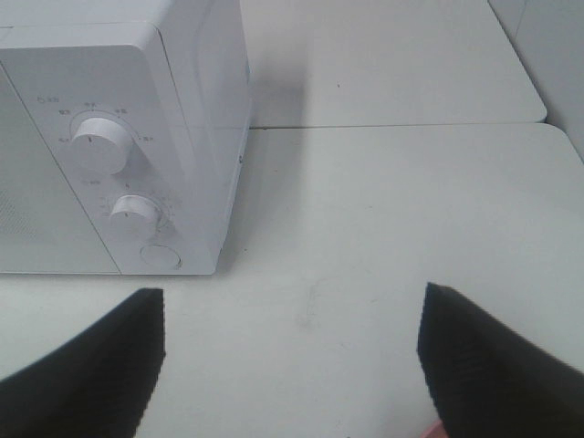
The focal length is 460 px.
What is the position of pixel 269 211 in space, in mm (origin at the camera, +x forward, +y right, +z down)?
(517, -25, 12)

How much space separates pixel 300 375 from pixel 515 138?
40.6 cm

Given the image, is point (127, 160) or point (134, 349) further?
point (127, 160)

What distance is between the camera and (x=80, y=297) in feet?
1.482

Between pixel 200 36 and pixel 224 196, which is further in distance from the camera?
pixel 224 196

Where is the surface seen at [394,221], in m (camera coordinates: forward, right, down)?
(0.496, 0.112, 0.022)

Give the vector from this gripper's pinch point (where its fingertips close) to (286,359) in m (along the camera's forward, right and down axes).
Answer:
(0.272, -0.005, 0.105)

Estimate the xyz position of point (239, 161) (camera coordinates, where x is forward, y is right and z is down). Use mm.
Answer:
(543, -63, -48)

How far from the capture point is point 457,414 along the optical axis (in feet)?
0.327

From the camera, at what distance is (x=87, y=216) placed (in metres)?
0.387

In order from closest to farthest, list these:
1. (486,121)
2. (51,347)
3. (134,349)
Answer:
(134,349) < (51,347) < (486,121)

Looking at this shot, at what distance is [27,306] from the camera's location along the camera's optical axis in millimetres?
448

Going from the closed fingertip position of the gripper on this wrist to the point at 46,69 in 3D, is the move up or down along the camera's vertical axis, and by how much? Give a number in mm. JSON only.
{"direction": "up", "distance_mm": 112}

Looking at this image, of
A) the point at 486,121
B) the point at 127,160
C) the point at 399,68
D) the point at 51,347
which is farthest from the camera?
the point at 399,68

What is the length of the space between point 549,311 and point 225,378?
0.292 m

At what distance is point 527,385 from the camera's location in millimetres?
74

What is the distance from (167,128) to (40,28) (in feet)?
0.316

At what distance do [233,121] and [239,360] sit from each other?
0.833ft

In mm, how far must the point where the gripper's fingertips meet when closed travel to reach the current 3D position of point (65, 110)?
257

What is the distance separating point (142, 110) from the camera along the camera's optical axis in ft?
0.999

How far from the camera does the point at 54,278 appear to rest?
46.9cm

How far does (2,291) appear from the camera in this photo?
1.513ft

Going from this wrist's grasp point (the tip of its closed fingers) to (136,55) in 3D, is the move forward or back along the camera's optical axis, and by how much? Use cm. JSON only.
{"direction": "forward", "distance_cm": 15.6}

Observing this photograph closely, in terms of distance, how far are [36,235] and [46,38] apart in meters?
0.202

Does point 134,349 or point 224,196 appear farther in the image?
point 224,196

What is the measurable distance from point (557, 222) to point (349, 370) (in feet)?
0.916

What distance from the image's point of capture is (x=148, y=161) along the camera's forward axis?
0.337 metres
